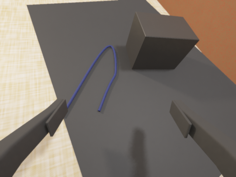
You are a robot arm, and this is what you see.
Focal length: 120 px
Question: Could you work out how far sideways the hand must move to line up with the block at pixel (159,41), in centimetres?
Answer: Approximately 5.8 cm to the right.

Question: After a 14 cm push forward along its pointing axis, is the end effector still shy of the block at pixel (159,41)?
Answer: Nope

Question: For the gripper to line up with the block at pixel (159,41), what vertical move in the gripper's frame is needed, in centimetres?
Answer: Shift 5.3 cm up to line up.

